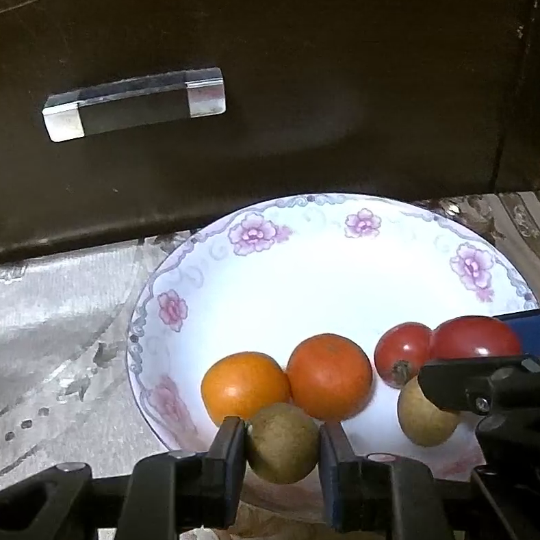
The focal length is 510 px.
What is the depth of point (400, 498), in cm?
8.5
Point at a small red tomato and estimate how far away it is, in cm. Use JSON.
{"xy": [404, 345], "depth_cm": 20.4}
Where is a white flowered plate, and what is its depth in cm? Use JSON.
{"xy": [282, 272], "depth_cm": 26.6}
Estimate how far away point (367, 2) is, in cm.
22.4
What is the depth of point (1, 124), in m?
0.226
